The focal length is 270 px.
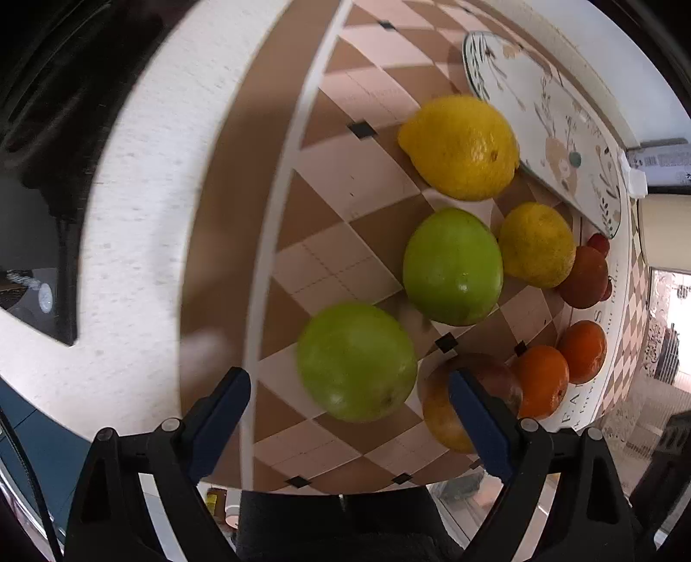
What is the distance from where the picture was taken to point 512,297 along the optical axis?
0.198 m

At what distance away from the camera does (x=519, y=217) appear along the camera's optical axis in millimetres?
157

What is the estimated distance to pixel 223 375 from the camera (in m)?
0.155

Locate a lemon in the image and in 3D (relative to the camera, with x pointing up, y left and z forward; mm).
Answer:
(460,147), at (79, -61, 118)

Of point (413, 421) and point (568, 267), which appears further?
point (413, 421)

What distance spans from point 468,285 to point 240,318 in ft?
0.443

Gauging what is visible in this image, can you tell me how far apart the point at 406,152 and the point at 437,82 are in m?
0.087

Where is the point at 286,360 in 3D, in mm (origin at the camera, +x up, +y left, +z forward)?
(-43, 40, 163)

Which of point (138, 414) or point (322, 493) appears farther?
point (322, 493)

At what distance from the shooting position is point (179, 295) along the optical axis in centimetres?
14.4

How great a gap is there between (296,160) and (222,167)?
0.048m

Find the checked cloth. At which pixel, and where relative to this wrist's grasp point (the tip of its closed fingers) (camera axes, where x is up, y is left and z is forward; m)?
[346, 190], offset (0.100, 0.001, 0.027)

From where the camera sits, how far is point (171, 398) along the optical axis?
14.9cm

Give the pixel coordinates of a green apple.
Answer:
(356, 361)

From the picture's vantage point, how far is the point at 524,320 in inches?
8.09

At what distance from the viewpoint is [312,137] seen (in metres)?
0.149

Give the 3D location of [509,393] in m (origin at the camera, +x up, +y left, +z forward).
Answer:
(-0.067, -0.109, 0.144)

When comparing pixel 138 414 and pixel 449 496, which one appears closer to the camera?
pixel 138 414

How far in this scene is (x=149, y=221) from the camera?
0.133 metres

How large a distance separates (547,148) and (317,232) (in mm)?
254
